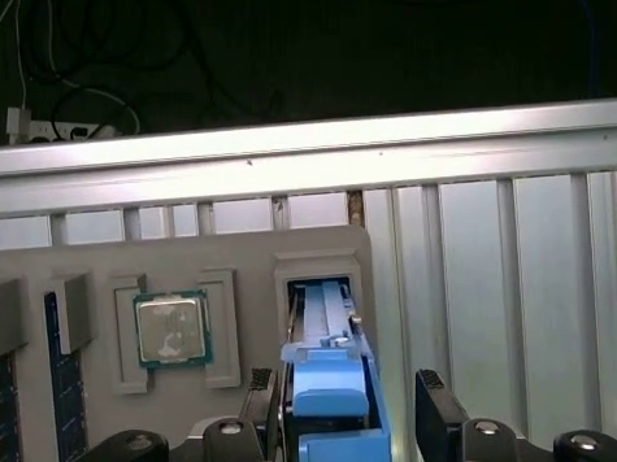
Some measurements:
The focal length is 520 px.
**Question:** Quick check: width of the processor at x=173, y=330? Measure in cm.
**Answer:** 3.6 centimeters wide.

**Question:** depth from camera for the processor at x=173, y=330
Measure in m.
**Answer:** Roughly 0.256 meters from the viewpoint.

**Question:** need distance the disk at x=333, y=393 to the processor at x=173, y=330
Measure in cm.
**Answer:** Approximately 15.7 centimeters.

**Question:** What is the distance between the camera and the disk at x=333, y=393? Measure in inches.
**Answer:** It's roughly 4.8 inches from the lens.

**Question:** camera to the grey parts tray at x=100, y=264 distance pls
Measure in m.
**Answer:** Around 0.268 meters.

